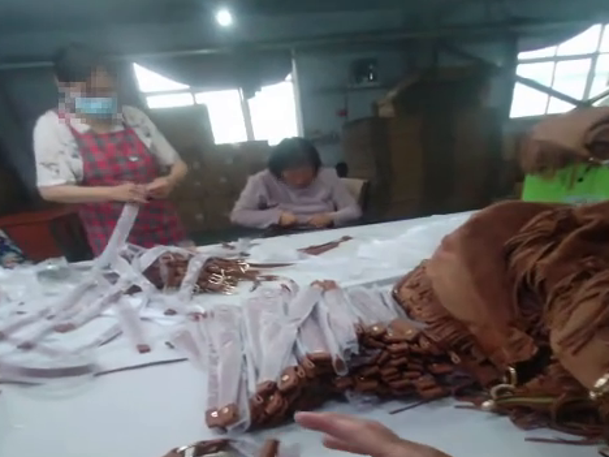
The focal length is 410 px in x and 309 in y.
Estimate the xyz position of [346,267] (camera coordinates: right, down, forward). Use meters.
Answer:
(0.109, 0.136, 1.094)

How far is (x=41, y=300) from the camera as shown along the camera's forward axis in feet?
3.15

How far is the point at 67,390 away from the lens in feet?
1.77

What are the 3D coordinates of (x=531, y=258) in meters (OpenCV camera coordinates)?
(0.274, 0.052, 0.527)

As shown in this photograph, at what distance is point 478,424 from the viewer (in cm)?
40.2

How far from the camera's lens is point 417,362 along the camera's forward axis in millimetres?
468

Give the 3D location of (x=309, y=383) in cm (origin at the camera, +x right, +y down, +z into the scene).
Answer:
(0.7, 23.2, 43.2)

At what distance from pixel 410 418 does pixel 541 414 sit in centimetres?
13.2

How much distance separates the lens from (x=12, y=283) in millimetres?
1024

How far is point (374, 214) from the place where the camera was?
20.003 ft

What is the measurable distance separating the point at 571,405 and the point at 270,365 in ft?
1.03

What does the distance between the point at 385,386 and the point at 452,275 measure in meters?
0.21

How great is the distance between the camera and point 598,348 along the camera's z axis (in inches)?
14.21

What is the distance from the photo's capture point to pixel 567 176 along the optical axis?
1701 mm

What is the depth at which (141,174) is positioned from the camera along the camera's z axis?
5.675 ft

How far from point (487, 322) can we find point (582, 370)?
0.13 metres
